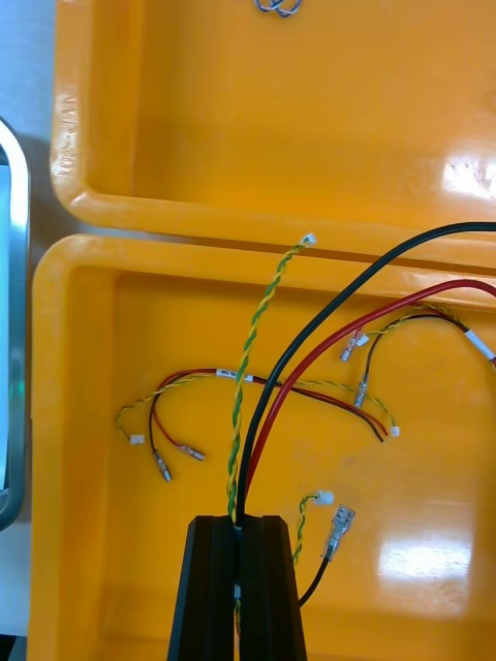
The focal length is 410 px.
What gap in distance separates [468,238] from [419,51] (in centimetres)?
12.7

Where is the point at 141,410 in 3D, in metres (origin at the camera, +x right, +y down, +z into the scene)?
(-0.064, 0.053, 0.268)

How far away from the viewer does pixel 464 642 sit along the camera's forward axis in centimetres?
29.5

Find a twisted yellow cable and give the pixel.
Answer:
(247, 352)

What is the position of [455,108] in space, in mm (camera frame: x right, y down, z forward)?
(128, -132, 240)

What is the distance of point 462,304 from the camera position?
20.0 cm

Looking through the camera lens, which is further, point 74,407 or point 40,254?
point 40,254

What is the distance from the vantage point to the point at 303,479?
0.276 metres

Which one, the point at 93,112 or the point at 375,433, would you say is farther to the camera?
the point at 375,433

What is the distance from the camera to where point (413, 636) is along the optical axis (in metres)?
0.295

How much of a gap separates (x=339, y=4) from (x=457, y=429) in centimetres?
27.0

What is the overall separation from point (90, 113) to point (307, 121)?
0.126 metres

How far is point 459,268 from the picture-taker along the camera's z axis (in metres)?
0.193

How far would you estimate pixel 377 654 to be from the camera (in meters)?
0.297

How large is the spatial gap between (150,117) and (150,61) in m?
0.031

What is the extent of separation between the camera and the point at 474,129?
0.793 ft

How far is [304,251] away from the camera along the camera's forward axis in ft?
0.632

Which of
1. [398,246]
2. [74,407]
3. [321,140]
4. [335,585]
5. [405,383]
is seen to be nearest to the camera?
[398,246]
